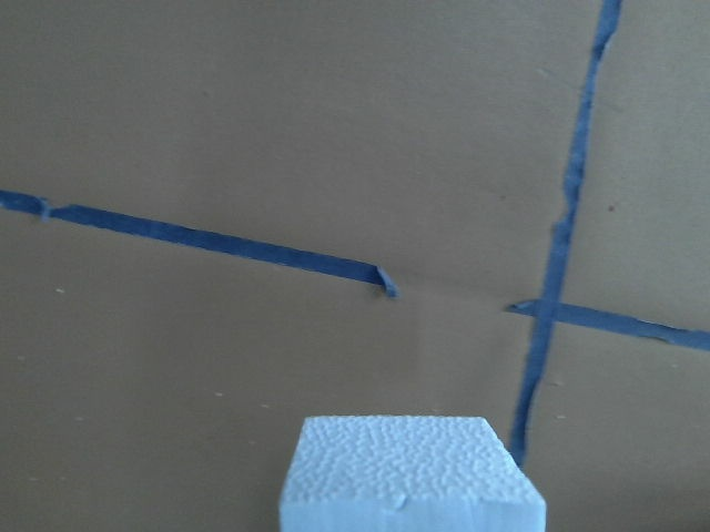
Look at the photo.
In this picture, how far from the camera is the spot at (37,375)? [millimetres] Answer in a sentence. From where the picture was taken, the spot at (37,375) is about 280mm away.
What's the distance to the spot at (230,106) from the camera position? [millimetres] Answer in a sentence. Along the camera's viewing axis, the spot at (230,106) is 267mm out.
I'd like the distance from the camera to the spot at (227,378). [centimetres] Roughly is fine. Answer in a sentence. Along the camera's viewing axis, the spot at (227,378) is 27cm out.
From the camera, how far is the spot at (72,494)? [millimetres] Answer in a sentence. Along the camera's viewing axis, the spot at (72,494) is 283mm out.
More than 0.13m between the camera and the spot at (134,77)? yes
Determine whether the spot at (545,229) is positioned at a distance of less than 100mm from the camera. no
